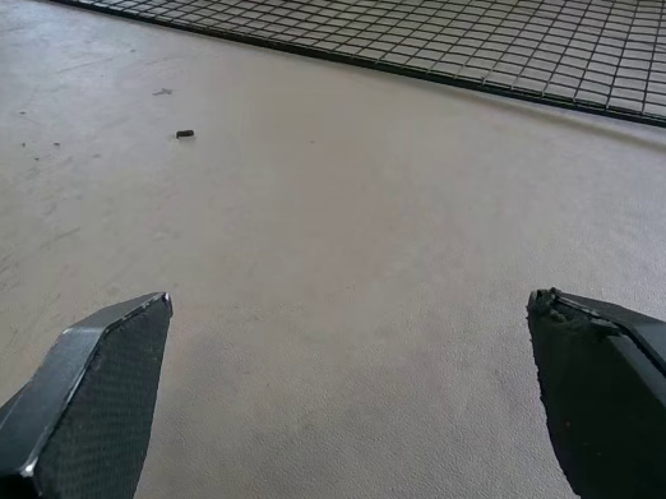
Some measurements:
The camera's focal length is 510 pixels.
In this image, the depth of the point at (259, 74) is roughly 0.247 m.
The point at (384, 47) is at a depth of 0.267 m.
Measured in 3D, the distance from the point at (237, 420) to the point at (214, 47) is 0.219 m.
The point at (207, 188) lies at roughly 0.180 m from the camera.
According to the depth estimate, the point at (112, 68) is 0.250 m from the camera.
